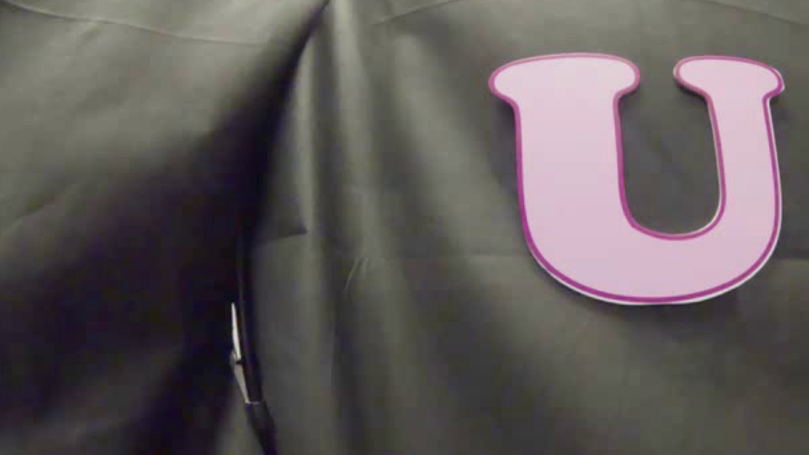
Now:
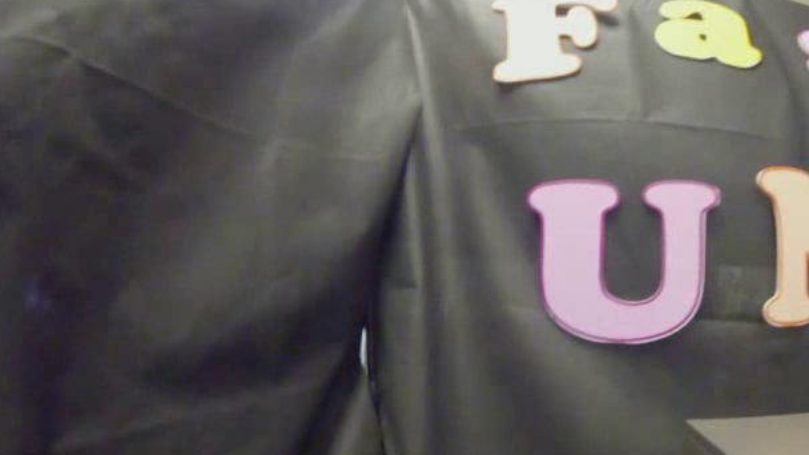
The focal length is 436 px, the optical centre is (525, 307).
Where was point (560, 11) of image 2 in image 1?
out of view
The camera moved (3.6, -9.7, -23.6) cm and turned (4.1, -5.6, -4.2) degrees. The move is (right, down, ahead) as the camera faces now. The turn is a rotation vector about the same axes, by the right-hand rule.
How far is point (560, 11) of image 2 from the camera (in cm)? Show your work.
Same point in image 1: out of view, so can't triangulate
Depth ≈ 66.2 cm
